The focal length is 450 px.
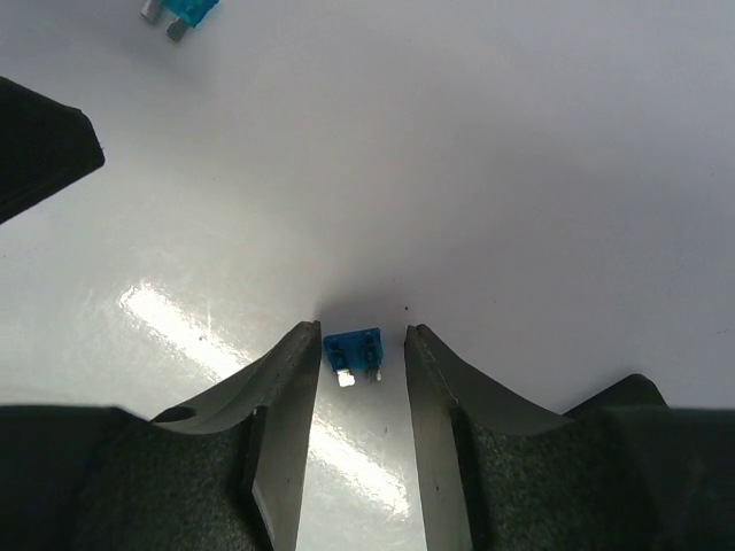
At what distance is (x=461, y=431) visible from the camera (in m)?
0.07

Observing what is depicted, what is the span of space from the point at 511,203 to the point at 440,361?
66mm

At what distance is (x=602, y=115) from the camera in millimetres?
140

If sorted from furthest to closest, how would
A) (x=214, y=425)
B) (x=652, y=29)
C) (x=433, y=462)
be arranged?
(x=652, y=29) > (x=433, y=462) > (x=214, y=425)

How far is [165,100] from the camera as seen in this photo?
0.14 metres

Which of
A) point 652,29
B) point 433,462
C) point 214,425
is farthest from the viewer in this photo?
point 652,29

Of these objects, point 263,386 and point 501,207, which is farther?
point 501,207

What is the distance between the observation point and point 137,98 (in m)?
0.14

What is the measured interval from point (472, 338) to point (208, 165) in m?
0.10

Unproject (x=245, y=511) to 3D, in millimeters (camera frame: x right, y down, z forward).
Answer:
(-18, 33, 63)

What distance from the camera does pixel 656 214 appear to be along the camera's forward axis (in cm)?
14.5

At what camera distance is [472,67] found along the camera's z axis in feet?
0.46

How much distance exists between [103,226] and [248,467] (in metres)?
0.12

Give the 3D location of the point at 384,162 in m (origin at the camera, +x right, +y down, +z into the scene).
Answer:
(0.004, -0.037, 0.144)

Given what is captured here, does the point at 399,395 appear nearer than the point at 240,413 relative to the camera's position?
No

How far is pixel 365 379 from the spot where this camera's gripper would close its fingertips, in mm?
19

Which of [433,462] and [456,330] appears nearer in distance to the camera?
[433,462]

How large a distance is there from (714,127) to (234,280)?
16.2cm

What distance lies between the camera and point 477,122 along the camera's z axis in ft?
0.47

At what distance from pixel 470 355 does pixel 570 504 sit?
0.12m

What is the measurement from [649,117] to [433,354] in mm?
104

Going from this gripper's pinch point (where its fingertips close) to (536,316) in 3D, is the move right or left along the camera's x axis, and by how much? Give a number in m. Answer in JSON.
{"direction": "right", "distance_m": 0.062}

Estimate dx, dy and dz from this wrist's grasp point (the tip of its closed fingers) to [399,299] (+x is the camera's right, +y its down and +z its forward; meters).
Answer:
(0.015, -0.011, 0.003)

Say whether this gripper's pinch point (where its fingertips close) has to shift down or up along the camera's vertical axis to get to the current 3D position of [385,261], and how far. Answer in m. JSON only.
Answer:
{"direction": "up", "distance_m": 0.024}

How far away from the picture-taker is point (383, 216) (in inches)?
5.79

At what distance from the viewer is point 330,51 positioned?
0.457ft

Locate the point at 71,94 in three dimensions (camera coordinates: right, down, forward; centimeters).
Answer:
(-9.6, -5.9, 14.3)
